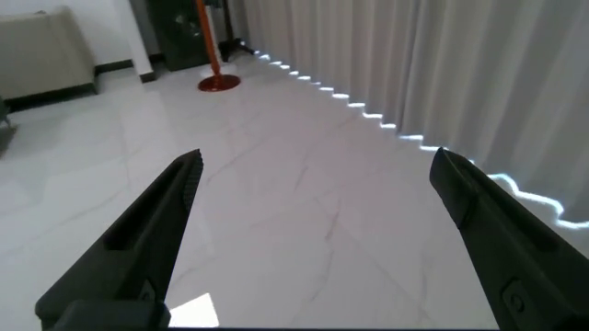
Looking at this photo, is the point at (68, 206) farther from the camera than the point at (467, 28)? Return JSON.
Answer: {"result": true}
Tell me how far it is between the point at (134, 92) and the point at (22, 175). (in cm) Return JSON.
Answer: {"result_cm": 122}
Work out how far the point at (34, 35) is from the camera's viewpoint. (in cm) Return JSON.
Answer: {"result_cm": 247}
How far away from the viewer does the point at (134, 92) sit (cm)? Return JSON.
Answer: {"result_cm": 274}
Determine whether the point at (105, 49) is positioned farther from the camera than the point at (22, 175). Return JSON.
Answer: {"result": true}
How far off is the point at (34, 35) from the point at (67, 168) (cm)? Return JSON.
Answer: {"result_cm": 152}
Along the viewing direction, how far away is the point at (67, 168) (cm)? Return JSON.
Answer: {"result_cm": 180}
What is the true 3D distance from the point at (105, 49) to the point at (68, 206) (cm)? Return JSON.
Answer: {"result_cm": 229}
